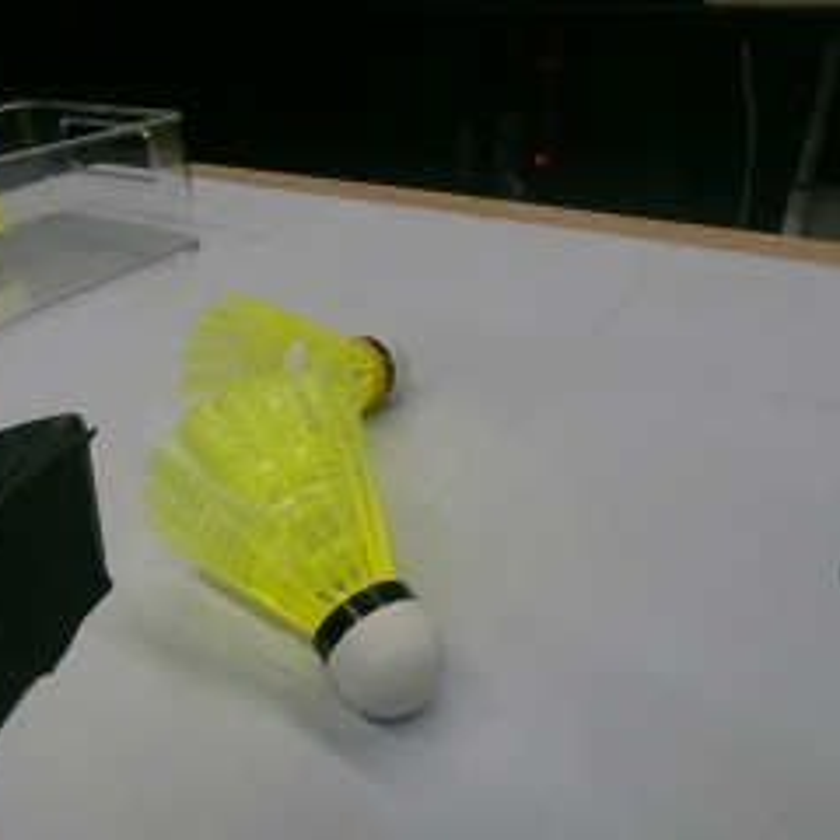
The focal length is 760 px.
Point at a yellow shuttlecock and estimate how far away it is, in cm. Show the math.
Location: (264, 495)
Endpoints: (225, 389), (330, 679)
Size in pixels = √((330 − 225)² + (679 − 389)²) = 308 px
True size ≈ 7.3 cm
Distance from the camera = focal length × true size ÷ size in pixels = 760 × 7.3 ÷ 308 = 18.0 cm
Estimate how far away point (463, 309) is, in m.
0.367
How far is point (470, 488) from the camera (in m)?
0.248
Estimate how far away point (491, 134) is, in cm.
127.3
